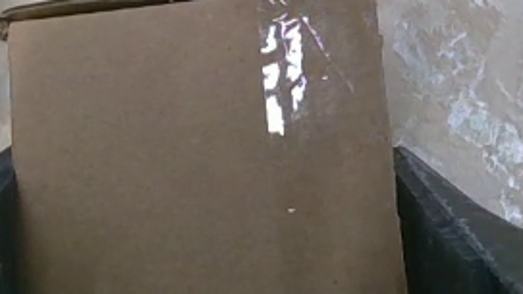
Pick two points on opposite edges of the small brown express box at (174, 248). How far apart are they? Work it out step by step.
Physical span ≈ 5.9 cm
Opposite edges: (25, 257), (399, 235)
Span in pixels = √((399 - 25)² + (257 - 235)²) = 375 px
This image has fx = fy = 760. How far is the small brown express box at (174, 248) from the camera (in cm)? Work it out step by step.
Distance = focal length × physical span / span in pixels = 760 × 5.9 / 375 = 12.0 cm
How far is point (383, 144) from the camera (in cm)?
11.8
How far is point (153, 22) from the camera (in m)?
0.122
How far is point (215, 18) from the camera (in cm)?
12.1
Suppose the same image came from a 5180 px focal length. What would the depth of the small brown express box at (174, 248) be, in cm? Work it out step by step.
Distance = focal length × physical span / span in pixels = 5180 × 5.9 / 375 = 81.5 cm
